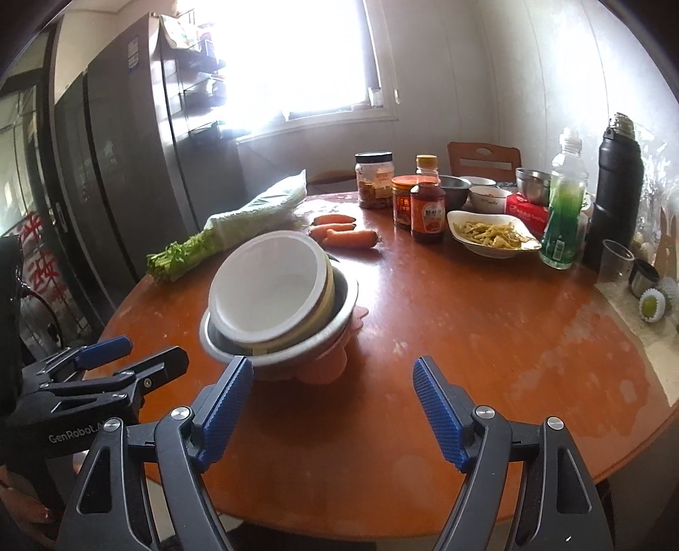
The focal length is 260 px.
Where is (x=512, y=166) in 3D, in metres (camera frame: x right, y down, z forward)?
(0.908, -0.631, 1.004)

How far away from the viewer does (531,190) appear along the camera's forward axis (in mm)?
372

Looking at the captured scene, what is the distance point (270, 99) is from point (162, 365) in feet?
5.245

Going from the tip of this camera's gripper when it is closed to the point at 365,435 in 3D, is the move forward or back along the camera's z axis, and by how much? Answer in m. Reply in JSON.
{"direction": "forward", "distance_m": 0.054}

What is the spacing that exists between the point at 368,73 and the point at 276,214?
119.6cm

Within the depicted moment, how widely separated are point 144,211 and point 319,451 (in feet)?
3.771

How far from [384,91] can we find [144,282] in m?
1.389

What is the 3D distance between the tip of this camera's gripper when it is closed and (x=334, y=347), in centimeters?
7.9

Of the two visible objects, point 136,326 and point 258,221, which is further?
point 258,221

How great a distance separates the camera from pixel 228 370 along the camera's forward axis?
99 millimetres

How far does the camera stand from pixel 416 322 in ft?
0.922

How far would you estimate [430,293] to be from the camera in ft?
1.050

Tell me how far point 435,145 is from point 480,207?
98.9cm

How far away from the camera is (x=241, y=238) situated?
0.525 meters

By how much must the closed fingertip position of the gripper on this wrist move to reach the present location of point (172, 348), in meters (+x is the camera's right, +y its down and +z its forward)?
(-0.100, -0.001, 0.004)

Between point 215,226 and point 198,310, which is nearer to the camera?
point 198,310

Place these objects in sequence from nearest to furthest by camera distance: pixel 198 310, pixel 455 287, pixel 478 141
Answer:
pixel 455 287
pixel 198 310
pixel 478 141

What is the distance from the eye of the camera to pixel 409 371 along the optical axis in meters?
0.229

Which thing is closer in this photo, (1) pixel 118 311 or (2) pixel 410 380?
(2) pixel 410 380

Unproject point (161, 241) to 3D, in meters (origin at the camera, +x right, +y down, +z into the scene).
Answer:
(-0.757, -0.210, 0.944)

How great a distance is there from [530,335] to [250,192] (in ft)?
5.107

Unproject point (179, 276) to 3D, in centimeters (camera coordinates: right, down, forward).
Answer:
(-30.0, -2.7, 44.0)

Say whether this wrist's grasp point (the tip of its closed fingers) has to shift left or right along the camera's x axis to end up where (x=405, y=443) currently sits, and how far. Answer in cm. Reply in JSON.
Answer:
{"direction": "right", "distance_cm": 5.3}

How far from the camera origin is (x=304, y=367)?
0.199 metres

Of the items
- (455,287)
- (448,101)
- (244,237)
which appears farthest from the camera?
(448,101)

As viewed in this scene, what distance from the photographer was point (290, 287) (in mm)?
236

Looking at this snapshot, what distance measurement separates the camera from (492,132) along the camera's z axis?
111.8 centimetres
